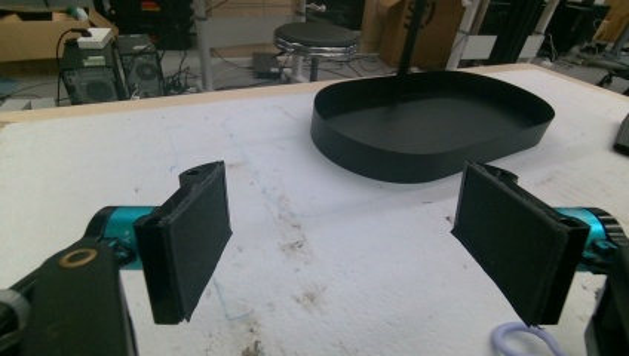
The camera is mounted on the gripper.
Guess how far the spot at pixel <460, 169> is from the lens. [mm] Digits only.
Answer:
292
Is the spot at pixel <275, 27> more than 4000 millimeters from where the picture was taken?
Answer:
No.
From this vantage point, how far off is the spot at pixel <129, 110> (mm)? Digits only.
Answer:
333
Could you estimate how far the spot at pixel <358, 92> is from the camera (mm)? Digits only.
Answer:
377
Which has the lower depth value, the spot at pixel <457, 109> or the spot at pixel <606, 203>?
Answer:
spot at pixel <606, 203>
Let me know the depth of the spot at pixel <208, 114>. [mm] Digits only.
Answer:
340
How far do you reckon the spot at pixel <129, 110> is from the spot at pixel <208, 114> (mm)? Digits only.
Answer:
80
